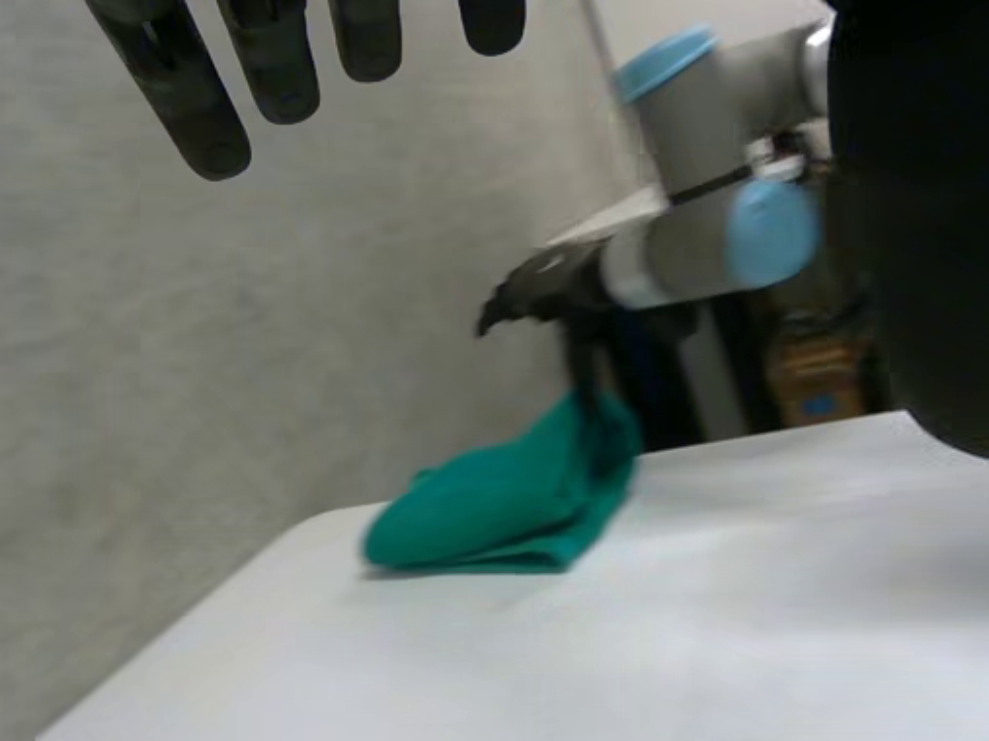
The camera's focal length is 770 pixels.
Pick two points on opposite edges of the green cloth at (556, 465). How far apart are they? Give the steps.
Real size ≈ 22.4 cm
Endpoints: (432, 572), (628, 405)
Size in the image = √((628 − 432)² + (572 − 405)²) = 257 px
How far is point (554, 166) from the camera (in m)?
1.989
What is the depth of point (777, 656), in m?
0.409
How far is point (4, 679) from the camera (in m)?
0.610
